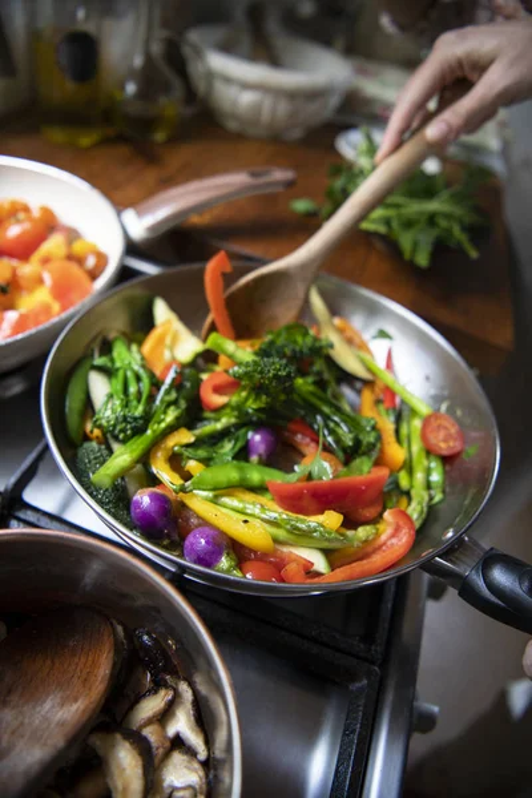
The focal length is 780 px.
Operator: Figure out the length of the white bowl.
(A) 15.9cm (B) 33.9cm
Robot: A
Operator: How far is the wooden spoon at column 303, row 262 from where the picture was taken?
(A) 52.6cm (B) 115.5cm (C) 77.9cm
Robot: A
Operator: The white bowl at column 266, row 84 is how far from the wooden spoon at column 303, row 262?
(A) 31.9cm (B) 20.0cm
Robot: A
